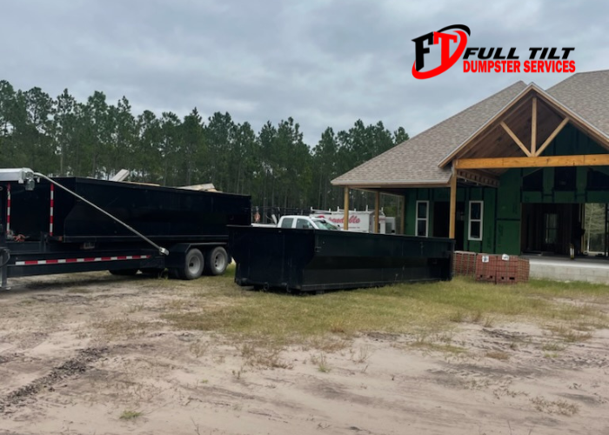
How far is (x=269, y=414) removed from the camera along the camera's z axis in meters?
4.73

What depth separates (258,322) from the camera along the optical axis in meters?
8.53

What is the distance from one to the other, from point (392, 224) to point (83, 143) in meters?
35.2

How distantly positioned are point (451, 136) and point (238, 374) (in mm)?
19406

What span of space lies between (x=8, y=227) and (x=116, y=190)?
2348 millimetres

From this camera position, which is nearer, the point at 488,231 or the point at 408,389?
the point at 408,389

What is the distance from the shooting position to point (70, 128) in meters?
51.8

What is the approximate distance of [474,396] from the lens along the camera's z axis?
5.35 m

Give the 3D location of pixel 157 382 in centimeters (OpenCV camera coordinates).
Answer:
(-154, 172, 552)

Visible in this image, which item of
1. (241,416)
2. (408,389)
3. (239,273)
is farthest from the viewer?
(239,273)

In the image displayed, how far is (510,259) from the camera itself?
15609 mm

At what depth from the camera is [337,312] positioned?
9.62m

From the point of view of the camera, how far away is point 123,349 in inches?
267

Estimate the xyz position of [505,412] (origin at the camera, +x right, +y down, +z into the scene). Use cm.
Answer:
(187, 182, 491)

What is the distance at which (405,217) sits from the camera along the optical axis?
2392 centimetres

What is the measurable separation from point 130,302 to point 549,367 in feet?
25.0

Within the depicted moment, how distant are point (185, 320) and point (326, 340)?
258cm

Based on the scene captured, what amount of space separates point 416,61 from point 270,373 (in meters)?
16.5

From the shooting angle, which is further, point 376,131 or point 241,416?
point 376,131

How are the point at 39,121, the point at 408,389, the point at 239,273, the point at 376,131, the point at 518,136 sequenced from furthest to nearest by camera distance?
the point at 376,131
the point at 39,121
the point at 518,136
the point at 239,273
the point at 408,389

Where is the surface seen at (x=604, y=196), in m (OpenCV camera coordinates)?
(11.22, -0.80, 19.73)

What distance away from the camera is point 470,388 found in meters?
5.61

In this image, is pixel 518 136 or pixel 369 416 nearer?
pixel 369 416
